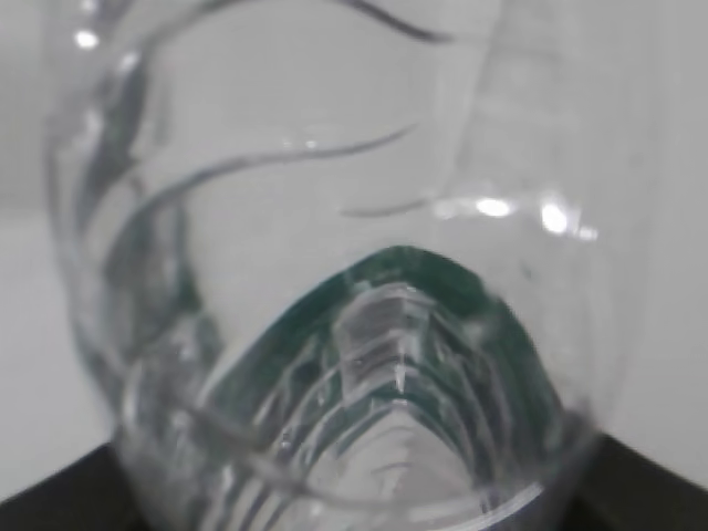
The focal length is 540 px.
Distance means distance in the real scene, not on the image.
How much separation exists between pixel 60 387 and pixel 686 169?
1.371 ft

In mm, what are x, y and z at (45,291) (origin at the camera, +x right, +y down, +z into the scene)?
(-147, 22, 260)

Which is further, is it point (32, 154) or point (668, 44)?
point (668, 44)

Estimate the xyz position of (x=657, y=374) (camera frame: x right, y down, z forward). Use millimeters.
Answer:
(205, 88, 373)

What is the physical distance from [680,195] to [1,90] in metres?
0.401

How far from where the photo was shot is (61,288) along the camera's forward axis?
10.45 inches

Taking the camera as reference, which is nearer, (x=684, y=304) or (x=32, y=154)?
(x=32, y=154)

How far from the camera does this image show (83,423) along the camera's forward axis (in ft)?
1.019

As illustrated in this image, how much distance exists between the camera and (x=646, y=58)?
0.395m

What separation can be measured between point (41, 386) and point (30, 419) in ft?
0.063

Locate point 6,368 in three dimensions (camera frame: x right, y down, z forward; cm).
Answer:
(-16.6, 5.9, 25.9)

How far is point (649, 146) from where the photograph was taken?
0.389 meters

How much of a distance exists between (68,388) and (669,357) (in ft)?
1.234

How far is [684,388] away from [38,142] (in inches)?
16.03

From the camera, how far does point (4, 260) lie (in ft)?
0.780

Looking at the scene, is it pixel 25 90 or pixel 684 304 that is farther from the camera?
pixel 684 304

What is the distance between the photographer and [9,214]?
0.231m

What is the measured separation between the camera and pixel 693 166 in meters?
0.382

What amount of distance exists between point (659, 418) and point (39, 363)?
1.252ft

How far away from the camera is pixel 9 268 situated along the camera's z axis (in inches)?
9.48

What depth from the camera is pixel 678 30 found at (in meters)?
0.397
